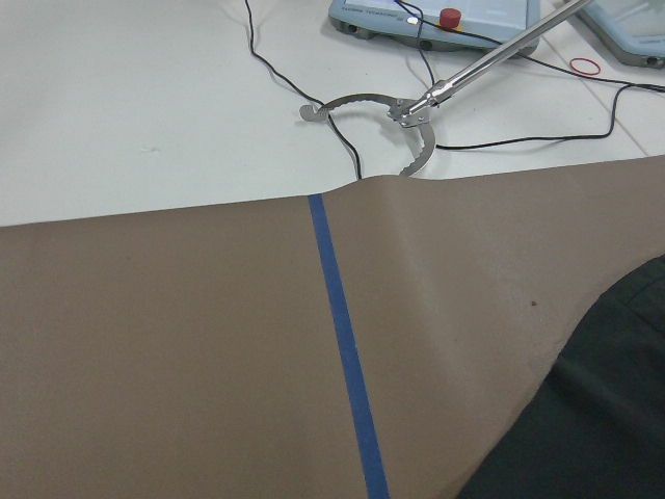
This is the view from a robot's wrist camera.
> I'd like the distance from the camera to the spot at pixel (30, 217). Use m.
0.471 metres
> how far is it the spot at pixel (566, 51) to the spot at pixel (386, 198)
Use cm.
52.1 centimetres
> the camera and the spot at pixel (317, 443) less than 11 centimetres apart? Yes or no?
No
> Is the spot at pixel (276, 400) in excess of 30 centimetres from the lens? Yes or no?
No
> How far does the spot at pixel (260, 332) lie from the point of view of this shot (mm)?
286 millimetres
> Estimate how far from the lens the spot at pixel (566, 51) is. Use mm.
695 millimetres
